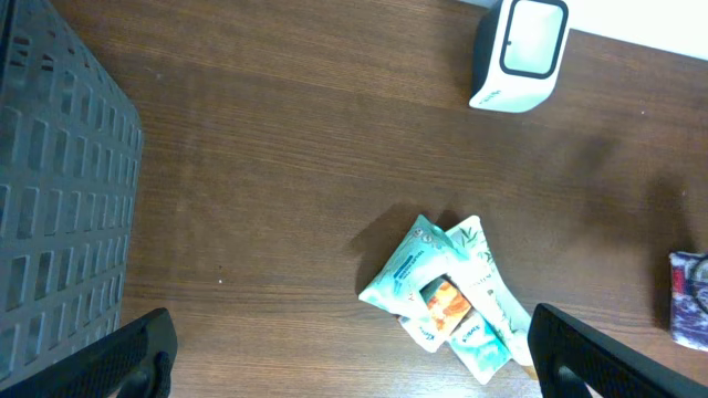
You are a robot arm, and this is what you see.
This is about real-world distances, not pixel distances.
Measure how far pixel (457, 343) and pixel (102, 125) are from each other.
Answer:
My estimate is 422 mm.
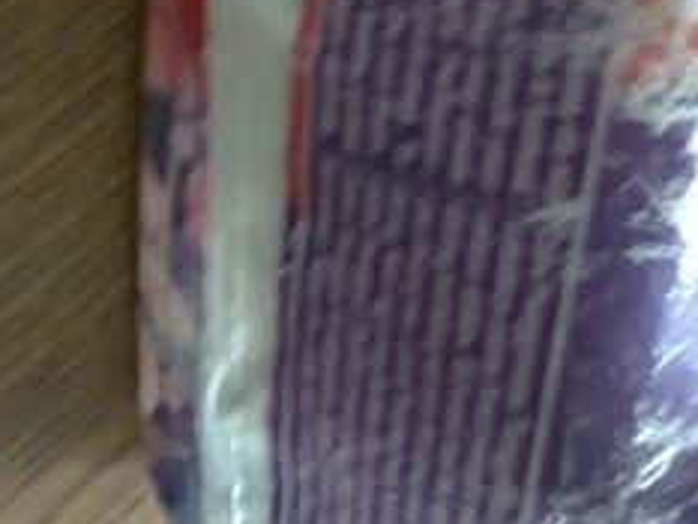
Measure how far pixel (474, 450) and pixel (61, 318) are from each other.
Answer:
My estimate is 46 mm.
